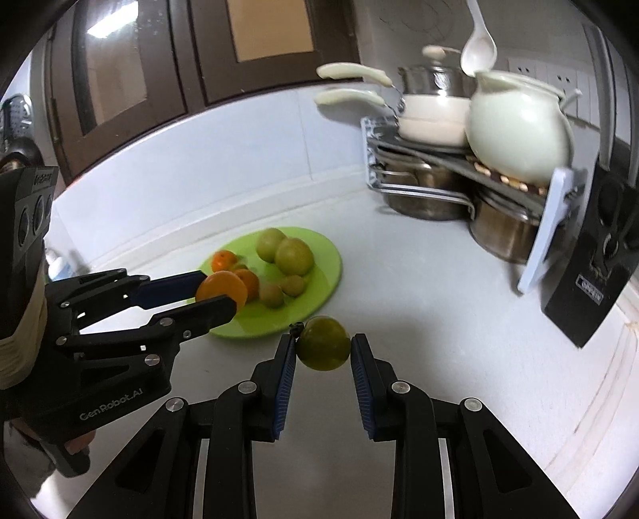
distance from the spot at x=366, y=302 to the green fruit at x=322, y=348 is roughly 18 cm
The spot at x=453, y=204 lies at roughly 38 cm from the camera.
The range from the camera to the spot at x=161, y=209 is 42 cm.
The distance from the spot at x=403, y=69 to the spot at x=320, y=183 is 30 cm.
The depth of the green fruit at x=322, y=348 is 12 cm.
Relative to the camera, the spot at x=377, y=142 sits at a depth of 42 cm.
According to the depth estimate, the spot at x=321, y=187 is 51 cm from the camera.
